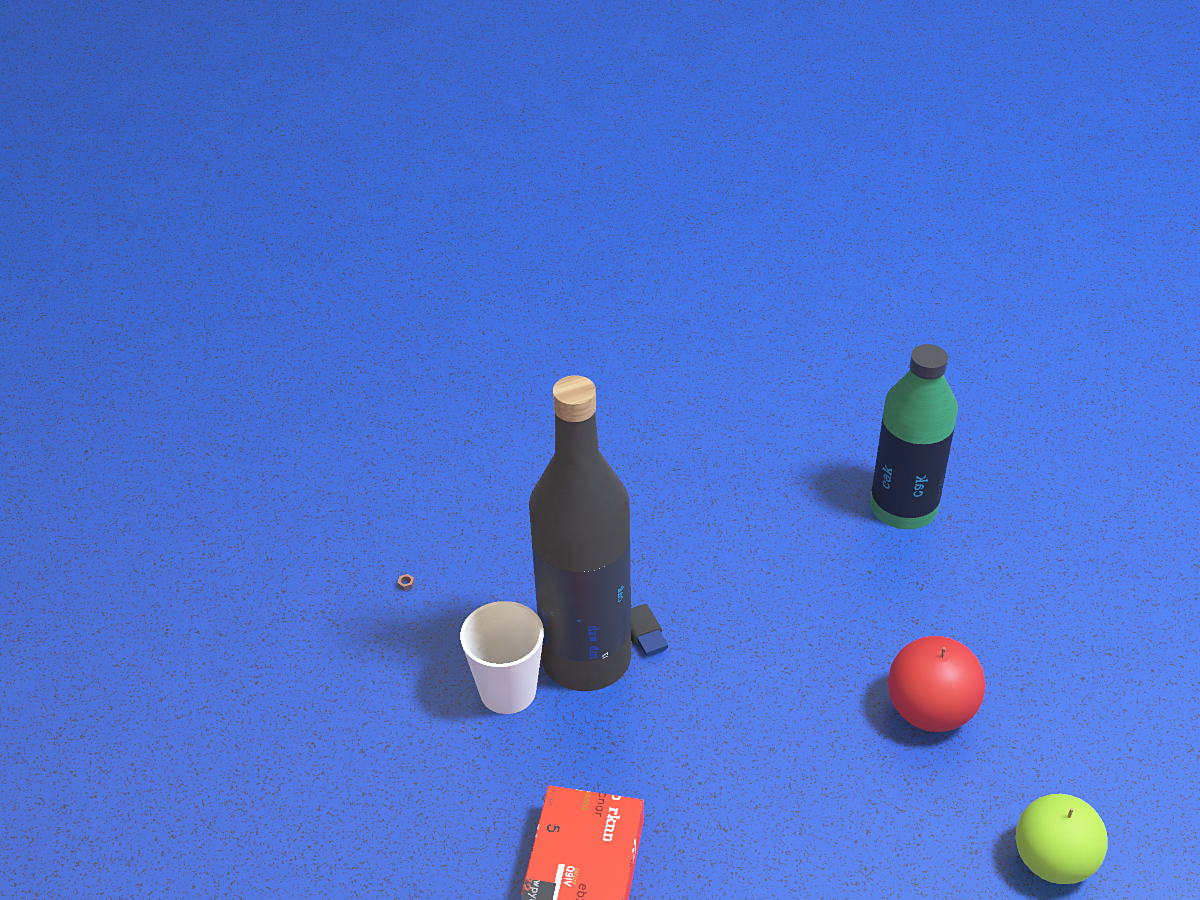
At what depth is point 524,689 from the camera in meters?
1.231

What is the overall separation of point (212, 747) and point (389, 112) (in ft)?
3.033

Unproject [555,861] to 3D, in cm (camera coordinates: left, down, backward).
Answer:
(3.2, 29.9, -112.2)

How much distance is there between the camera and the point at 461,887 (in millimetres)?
1143

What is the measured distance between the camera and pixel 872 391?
1515 millimetres

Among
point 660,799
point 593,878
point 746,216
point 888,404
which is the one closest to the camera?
point 593,878

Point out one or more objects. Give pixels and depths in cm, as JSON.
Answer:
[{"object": "bottle", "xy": [914, 442], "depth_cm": 131.0}]

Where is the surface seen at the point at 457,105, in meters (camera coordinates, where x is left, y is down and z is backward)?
(0.175, -0.423, -1.897)

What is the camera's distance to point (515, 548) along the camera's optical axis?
1379 mm

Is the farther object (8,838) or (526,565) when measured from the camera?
(526,565)

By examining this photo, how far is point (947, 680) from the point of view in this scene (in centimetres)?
118.6

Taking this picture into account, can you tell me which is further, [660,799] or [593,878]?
[660,799]

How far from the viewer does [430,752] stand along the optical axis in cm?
122.7

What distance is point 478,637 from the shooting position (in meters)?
1.244

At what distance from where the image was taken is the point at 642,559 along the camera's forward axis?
1367 mm

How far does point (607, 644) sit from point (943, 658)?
263 mm

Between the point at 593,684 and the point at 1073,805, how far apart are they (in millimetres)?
382

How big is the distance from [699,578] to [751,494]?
11.3cm
